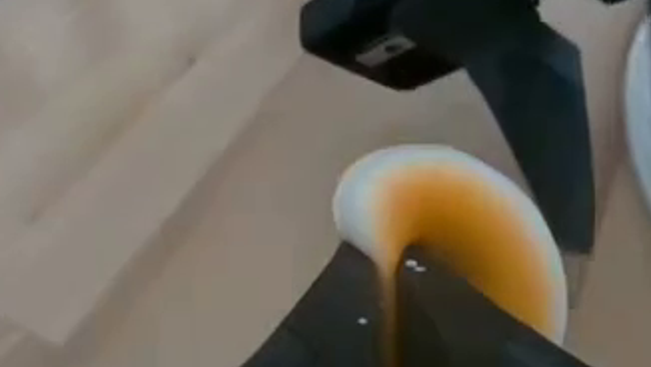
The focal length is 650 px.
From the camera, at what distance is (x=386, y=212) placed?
0.353 feet

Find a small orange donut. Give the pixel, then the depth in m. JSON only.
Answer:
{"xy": [454, 234], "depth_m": 0.111}

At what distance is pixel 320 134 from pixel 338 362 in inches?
7.71

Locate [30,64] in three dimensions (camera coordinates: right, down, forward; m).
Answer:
(-0.143, -0.058, 0.313)

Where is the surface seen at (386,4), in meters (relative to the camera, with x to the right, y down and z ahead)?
(0.018, -0.054, 0.196)

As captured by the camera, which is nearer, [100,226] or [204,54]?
[100,226]

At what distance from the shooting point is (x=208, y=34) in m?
0.314

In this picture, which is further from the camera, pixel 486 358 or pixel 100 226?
pixel 100 226

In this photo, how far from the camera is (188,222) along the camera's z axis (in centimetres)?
23.5

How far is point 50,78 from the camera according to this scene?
30.3 cm

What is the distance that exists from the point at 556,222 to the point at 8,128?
0.232m

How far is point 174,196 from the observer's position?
0.244m

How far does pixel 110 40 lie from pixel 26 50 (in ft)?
0.142

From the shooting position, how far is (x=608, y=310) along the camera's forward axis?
0.637 ft

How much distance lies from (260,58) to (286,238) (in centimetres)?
10.4

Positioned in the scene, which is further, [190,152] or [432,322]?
[190,152]

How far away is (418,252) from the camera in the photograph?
0.103 m

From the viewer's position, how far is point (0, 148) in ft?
0.898
